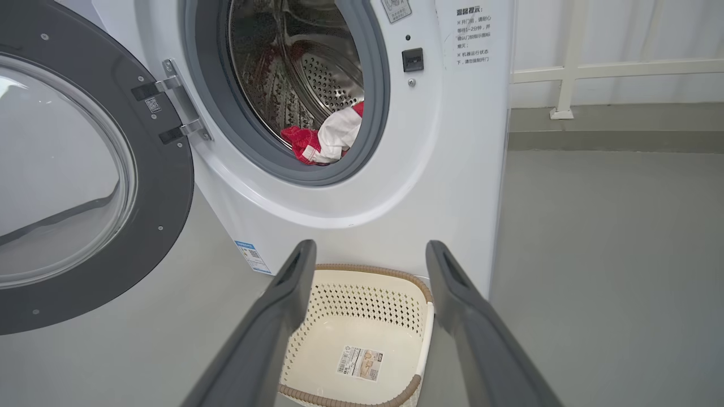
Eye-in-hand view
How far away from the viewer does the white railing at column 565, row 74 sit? 0.920 metres
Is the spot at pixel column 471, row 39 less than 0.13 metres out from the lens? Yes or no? no
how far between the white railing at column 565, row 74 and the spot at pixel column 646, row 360 0.928 metres
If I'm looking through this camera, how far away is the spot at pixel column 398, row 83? 0.316 metres
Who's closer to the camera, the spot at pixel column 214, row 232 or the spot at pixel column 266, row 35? the spot at pixel column 266, row 35
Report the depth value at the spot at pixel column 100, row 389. 0.580 metres
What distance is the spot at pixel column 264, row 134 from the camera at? 0.525 metres
